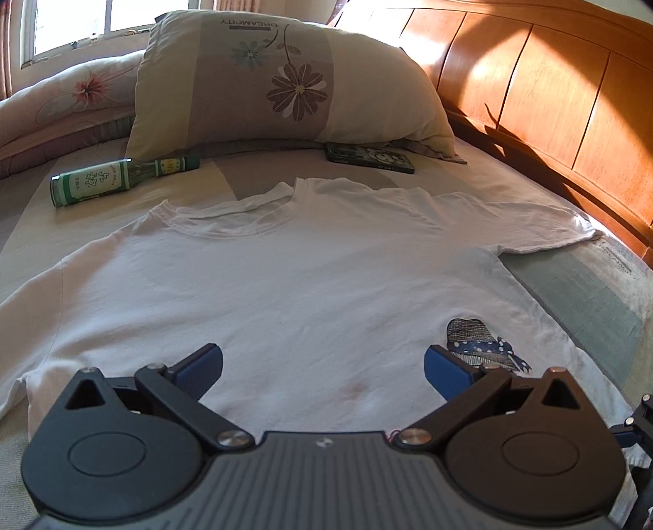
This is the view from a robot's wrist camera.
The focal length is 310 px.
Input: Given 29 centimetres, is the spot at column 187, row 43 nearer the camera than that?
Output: no
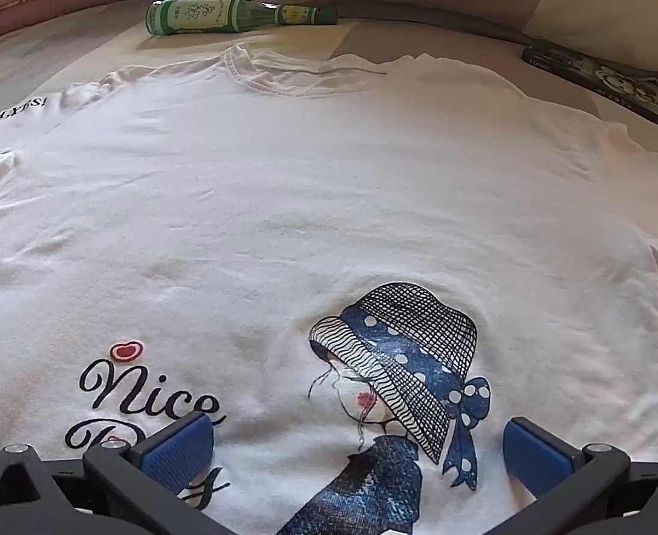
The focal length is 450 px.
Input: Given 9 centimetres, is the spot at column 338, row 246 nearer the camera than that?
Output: no
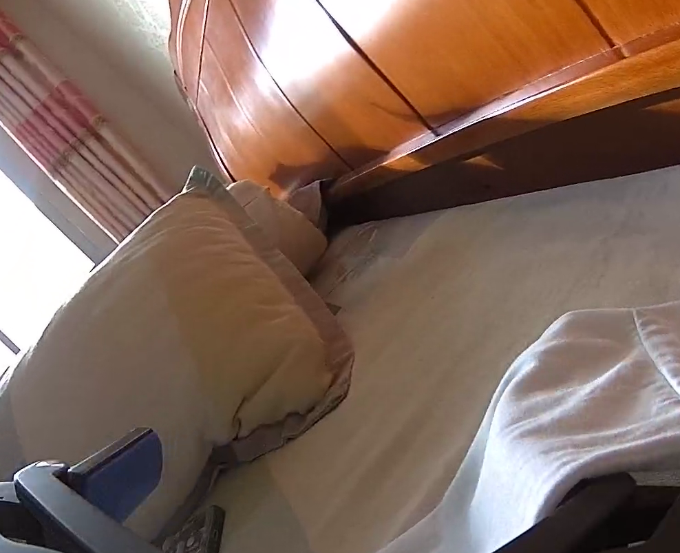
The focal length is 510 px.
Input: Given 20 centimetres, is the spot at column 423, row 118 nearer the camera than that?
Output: no
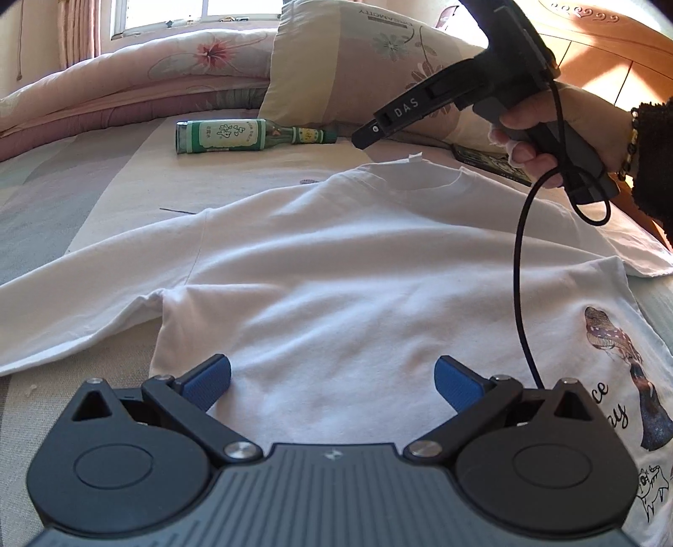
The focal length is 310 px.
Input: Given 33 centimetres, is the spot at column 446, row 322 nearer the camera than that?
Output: yes
